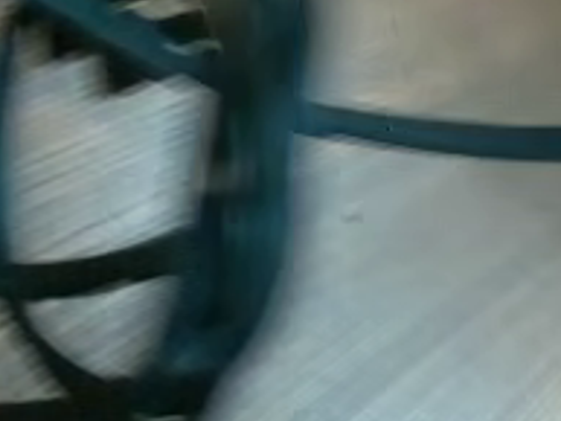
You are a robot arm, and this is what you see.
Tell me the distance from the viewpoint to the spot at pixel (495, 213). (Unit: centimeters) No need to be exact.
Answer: Around 38 cm
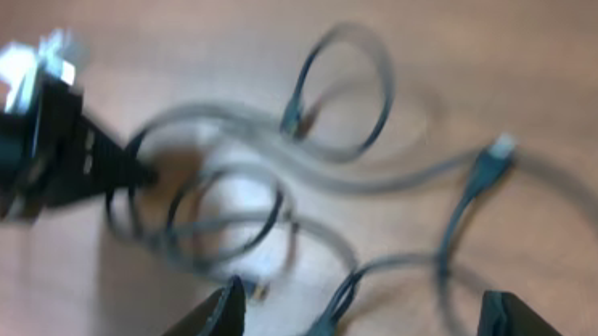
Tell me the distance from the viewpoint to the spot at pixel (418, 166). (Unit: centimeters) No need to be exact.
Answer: Around 38 cm
